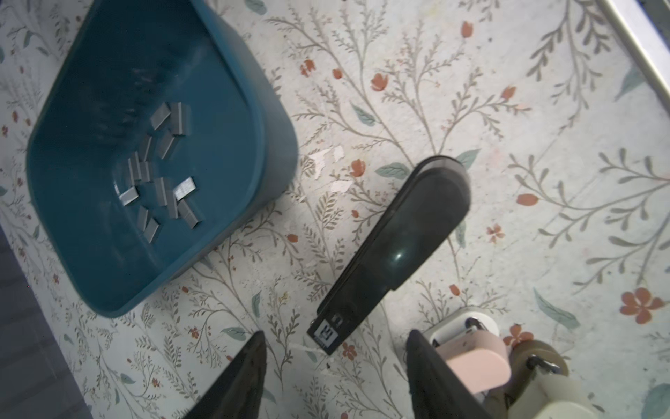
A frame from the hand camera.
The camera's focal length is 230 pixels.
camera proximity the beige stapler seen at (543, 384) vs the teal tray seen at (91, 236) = the beige stapler
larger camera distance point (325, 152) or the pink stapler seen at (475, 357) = point (325, 152)
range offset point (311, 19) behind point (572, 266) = 3.2 cm
